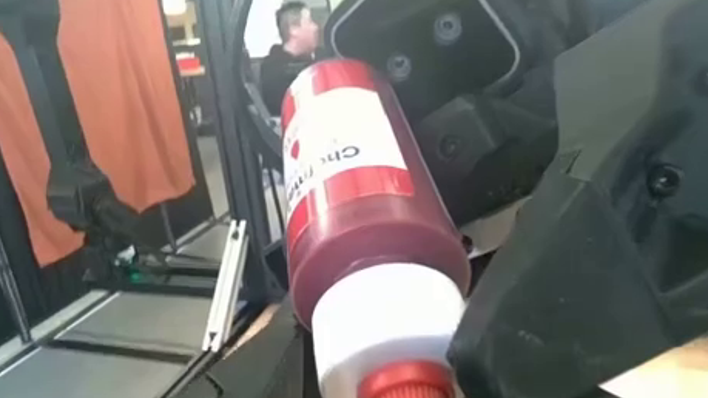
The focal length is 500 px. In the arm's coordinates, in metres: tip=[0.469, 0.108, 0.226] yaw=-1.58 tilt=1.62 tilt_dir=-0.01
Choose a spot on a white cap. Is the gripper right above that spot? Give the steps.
White cap: at (389, 310)
Spot straight below the gripper: (385, 338)
Offset right in the image ≈ 0.000 m
Offset up in the image ≈ -0.016 m, ignoring height (the point only appears above the landing spot because of the viewpoint)
Image right, in the arm's axes = (cos(yaw), sin(yaw)) = (cos(-1.58), sin(-1.58)) = (-0.009, -1.000)
Image up, in the arm's axes = (-sin(yaw), cos(yaw)) = (1.000, -0.009)
Move = offset right × image right + offset up × image up = 0.000 × (-0.009, -1.000) + (-0.016) × (1.000, -0.009) = (-0.016, 0.000) m
New position = tip + move = (0.469, 0.108) + (-0.016, 0.000) = (0.453, 0.108) m
Distance to move = √((-0.016)² + 0.000²) = 0.016 m
Lined up (within 0.02 m)? 0.016 < 0.02, so yes
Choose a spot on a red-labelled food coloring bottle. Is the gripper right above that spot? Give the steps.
Red-labelled food coloring bottle: at (378, 267)
Spot straight below the gripper: (385, 338)
Offset right in the image ≈ -0.001 m
Offset up in the image ≈ -0.007 m, ignoring height (the point only appears above the landing spot because of the viewpoint)
Image right, in the arm's axes = (cos(yaw), sin(yaw)) = (cos(-1.58), sin(-1.58)) = (-0.009, -1.000)
Image up, in the arm's axes = (-sin(yaw), cos(yaw)) = (1.000, -0.009)
Move = offset right × image right + offset up × image up = -0.001 × (-0.009, -1.000) + (-0.007) × (1.000, -0.009) = (-0.007, 0.001) m
New position = tip + move = (0.469, 0.108) + (-0.007, 0.001) = (0.462, 0.109) m
Distance to move = √((-0.007)² + 0.001²) = 0.007 m
Lined up (within 0.02 m)? 0.007 < 0.02, so yes
